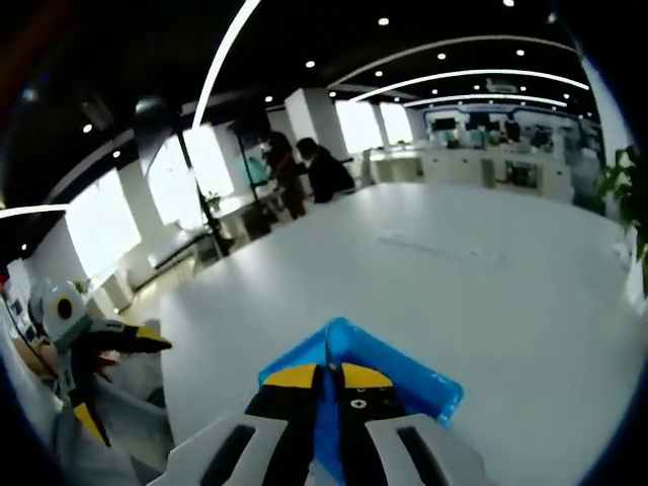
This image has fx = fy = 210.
- Tell me the distance from the camera to the container at (x=425, y=389). Measure in millimeters.
= 166
- Is pixel (x=145, y=304) nearer the camera than pixel (x=443, y=96) is? Write 1 for yes and 0 for no.
= 1
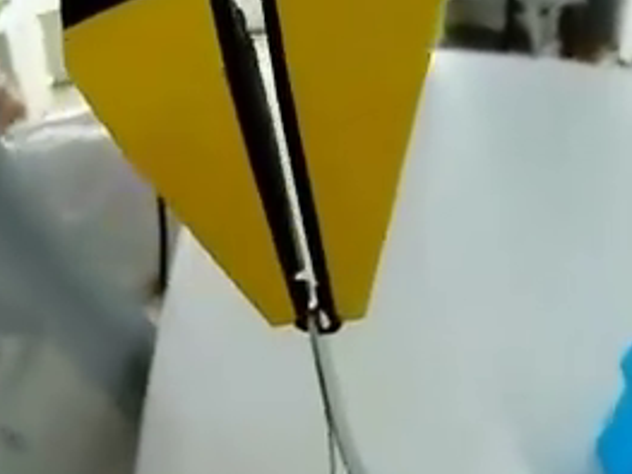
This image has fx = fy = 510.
- Tell me the distance from the camera to pixel (x=467, y=354). Measure in millimeters.
= 221
- Is pixel (x=460, y=13) nearer the camera than pixel (x=42, y=304) is? Write 1 for yes and 0 for no.
= 0
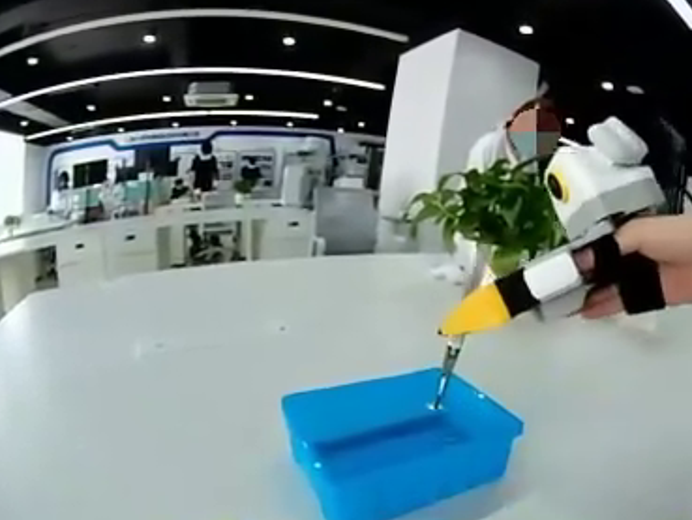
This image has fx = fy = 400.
- Tell me the distance from the camera to the potted plant at (x=492, y=211). Measure in millimeters.
= 723
- Is pixel (x=542, y=370) nearer the camera than the white worktop at (x=130, y=400) is? Write 1 for yes and 0 for no.
= 0
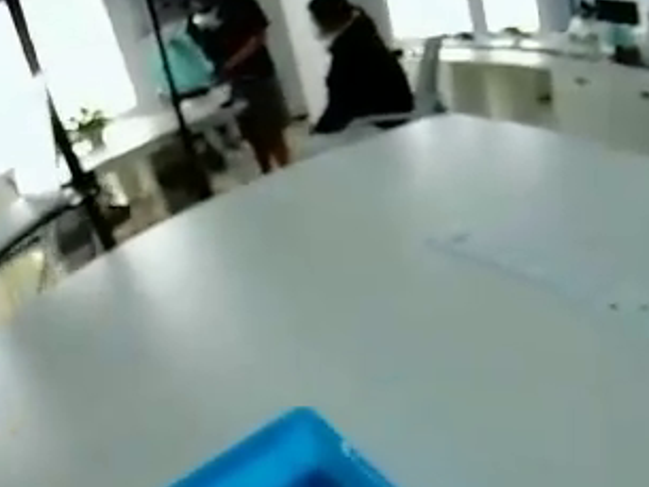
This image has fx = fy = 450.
- Tell me the distance from the camera to pixel (x=262, y=407). Measure in millimeters.
= 337
- Is pixel (x=341, y=456) nearer the camera than pixel (x=190, y=64) is? Write 1 for yes and 0 for no.
= 1
